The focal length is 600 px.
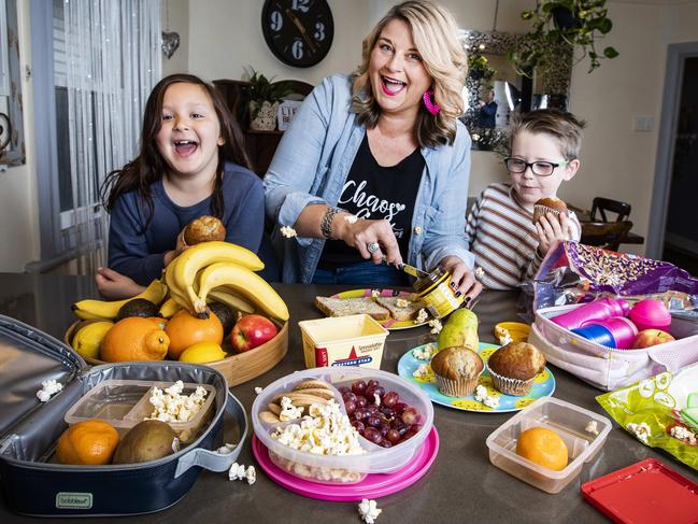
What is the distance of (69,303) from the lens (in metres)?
1.58

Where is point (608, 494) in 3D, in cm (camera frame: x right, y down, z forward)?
(37, 34, 87)

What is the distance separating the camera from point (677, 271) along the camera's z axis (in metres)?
1.49

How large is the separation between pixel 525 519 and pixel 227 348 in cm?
71

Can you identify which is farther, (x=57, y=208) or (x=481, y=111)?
(x=481, y=111)

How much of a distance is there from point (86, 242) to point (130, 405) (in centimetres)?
208

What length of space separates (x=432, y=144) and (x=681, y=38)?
4.32 m

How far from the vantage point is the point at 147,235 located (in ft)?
6.02

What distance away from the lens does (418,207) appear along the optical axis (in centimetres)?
206

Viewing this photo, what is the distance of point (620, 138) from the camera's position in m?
5.34

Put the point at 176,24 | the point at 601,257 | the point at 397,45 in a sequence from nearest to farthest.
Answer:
the point at 601,257 → the point at 397,45 → the point at 176,24

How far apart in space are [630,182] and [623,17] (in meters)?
1.41

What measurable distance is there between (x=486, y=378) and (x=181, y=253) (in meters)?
0.73

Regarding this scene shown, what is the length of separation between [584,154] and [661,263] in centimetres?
406

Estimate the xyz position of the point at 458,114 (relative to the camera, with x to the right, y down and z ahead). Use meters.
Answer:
(0.36, -0.49, 1.99)

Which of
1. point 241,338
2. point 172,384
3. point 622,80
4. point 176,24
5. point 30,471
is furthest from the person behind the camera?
point 622,80

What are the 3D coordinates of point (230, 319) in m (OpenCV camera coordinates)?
(-0.26, 0.12, 1.32)

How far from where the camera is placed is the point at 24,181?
2307mm

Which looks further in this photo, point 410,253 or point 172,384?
point 410,253

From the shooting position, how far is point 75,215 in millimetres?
2678

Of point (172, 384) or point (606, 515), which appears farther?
point (172, 384)

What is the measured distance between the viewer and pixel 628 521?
81 cm

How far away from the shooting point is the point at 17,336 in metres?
0.94
